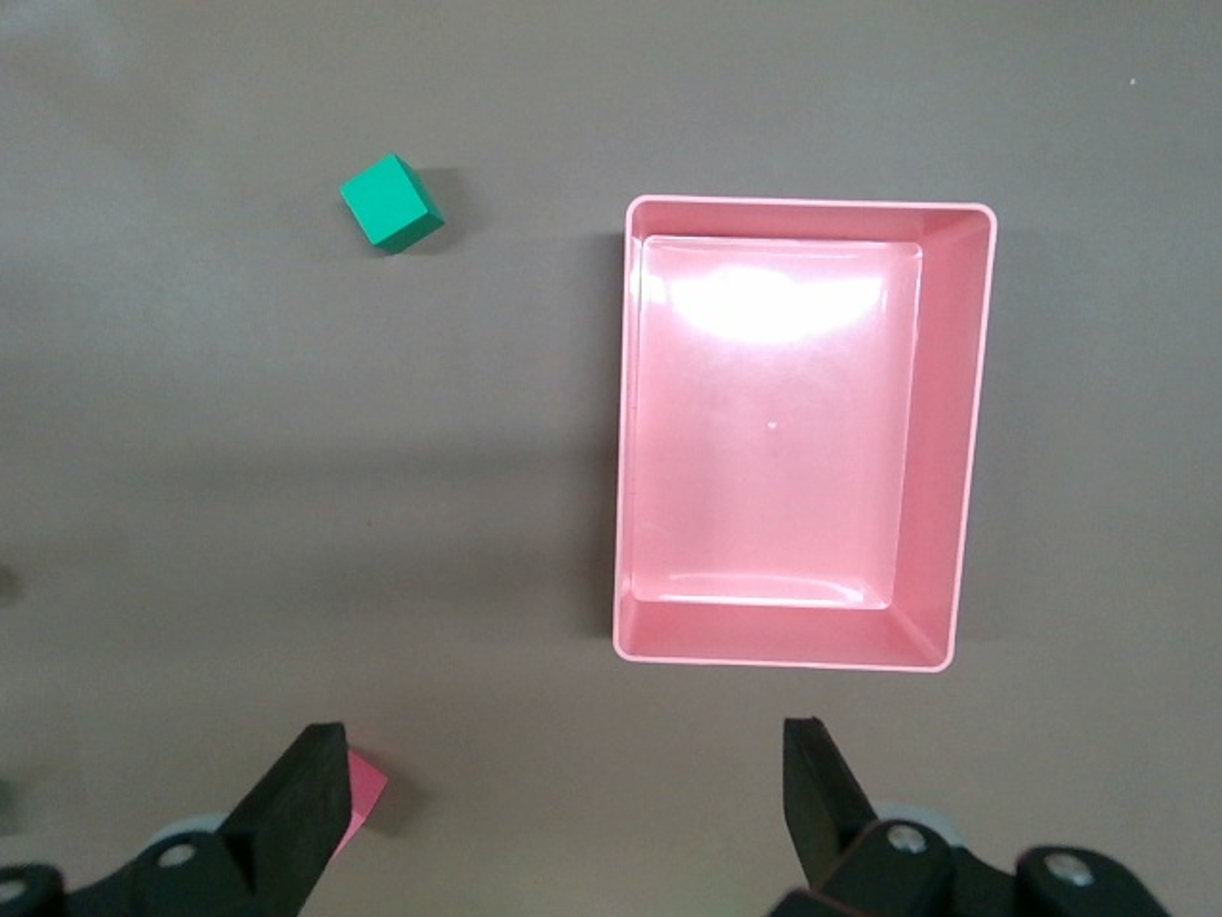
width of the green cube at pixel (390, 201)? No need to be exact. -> 5 cm
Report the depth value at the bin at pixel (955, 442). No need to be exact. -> 53 cm
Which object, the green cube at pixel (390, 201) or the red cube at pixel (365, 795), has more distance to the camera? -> the red cube
